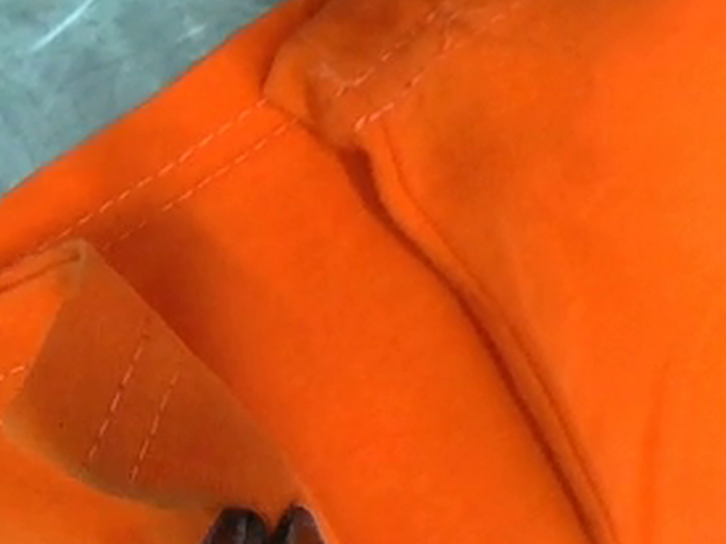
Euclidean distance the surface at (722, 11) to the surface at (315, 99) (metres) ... 0.075
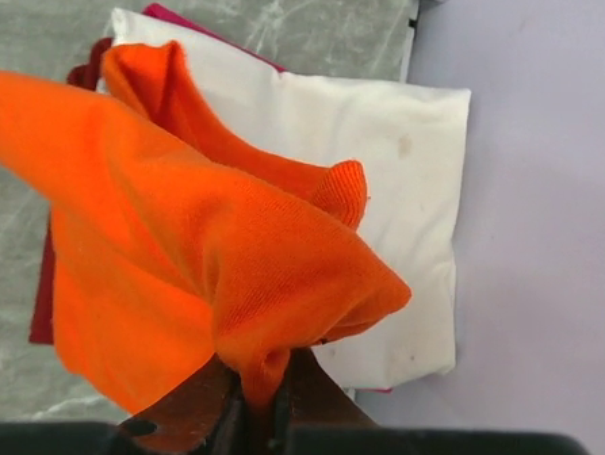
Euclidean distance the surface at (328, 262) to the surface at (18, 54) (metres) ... 0.341
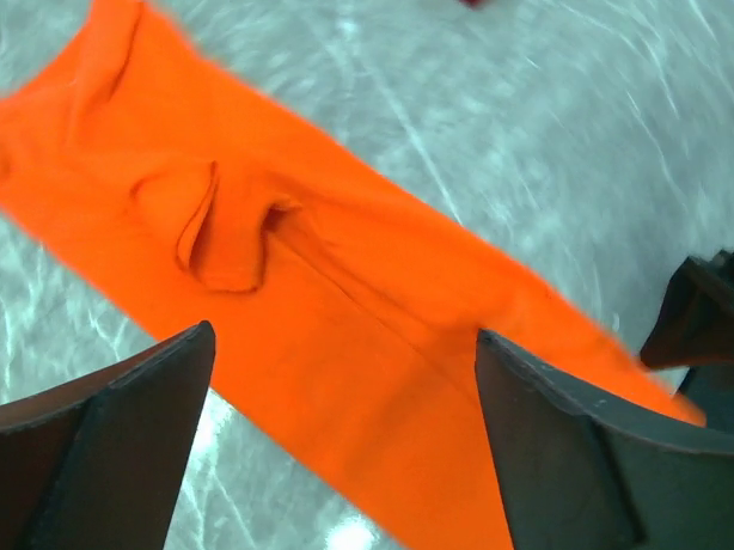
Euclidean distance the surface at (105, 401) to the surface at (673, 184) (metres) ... 0.514
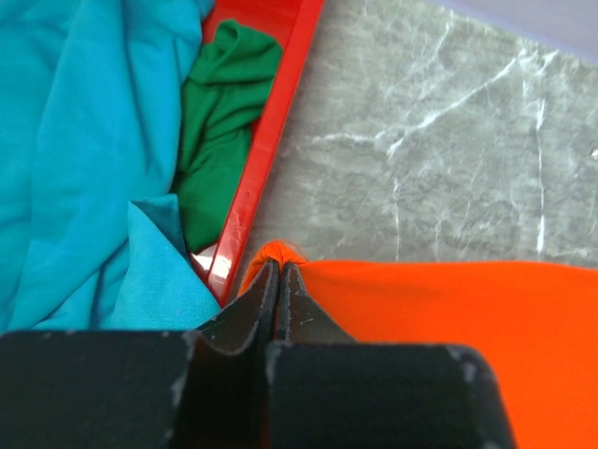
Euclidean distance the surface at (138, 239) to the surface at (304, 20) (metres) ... 0.168
